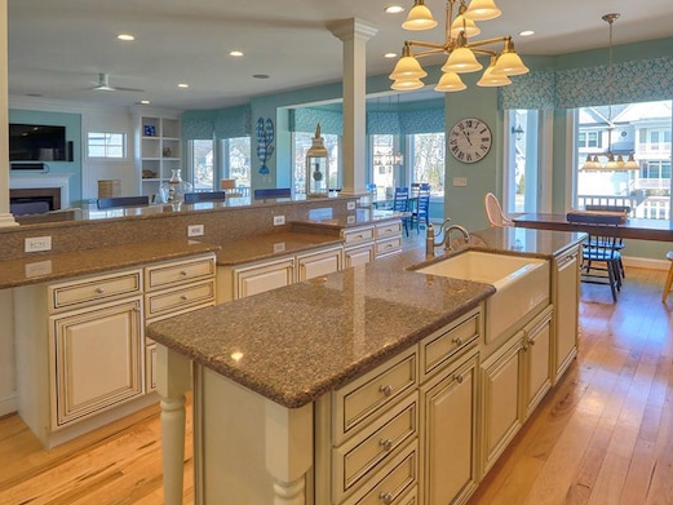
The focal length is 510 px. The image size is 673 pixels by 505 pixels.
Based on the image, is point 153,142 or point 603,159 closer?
point 603,159

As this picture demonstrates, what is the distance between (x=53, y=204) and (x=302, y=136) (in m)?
4.71

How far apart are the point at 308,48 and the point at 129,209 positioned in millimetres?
3273

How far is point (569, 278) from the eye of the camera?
286 cm

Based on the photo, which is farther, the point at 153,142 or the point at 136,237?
the point at 153,142

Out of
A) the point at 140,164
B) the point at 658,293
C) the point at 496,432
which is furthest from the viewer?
the point at 140,164

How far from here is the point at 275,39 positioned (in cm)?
546

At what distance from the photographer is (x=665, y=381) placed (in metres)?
2.94

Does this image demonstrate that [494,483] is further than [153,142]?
No

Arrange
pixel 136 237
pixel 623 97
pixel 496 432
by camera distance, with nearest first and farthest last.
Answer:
pixel 496 432, pixel 136 237, pixel 623 97

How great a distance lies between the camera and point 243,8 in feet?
14.7

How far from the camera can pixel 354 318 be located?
151 cm

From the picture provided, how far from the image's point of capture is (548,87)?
637cm

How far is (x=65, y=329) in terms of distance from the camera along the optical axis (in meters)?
2.32

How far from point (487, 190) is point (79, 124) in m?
7.91

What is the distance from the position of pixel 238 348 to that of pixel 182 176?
10.9 metres

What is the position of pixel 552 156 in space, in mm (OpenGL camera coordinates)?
(2852, 1262, -6654)

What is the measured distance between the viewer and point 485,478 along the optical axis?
2.03 m

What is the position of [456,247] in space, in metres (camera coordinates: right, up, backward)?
(0.65, 0.03, -2.75)

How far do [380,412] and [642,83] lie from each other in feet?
20.1

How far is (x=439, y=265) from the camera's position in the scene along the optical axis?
2429 millimetres

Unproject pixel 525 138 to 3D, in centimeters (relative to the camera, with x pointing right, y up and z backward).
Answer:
(252, 152, -676)

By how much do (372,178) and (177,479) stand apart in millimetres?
9927
